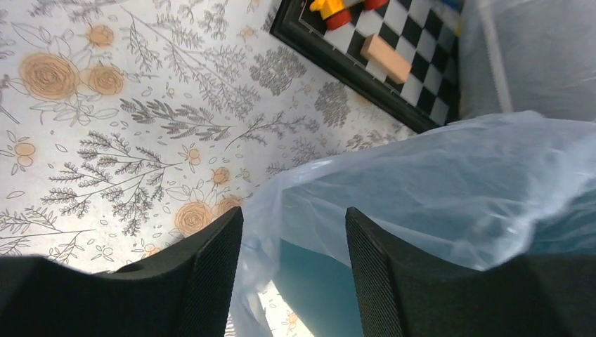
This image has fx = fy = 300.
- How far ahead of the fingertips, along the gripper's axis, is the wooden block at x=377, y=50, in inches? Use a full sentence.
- The along-axis distance from the fingertips to the wooden block at x=377, y=50 works out to 10.7 inches.
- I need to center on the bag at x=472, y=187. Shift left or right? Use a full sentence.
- Relative to the gripper, the bag at x=472, y=187 is on the right.
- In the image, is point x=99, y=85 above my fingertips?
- Yep.
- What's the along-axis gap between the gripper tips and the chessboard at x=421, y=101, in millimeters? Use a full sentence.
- The approach depth from the fingertips to the chessboard at x=421, y=101 is about 283 millimeters.
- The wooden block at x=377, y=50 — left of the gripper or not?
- Nope
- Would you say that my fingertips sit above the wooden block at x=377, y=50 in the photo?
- Nope.
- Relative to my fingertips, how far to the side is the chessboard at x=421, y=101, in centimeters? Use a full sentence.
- The left-right offset of the chessboard at x=421, y=101 with respect to the end effector is 18.1 centimeters right.
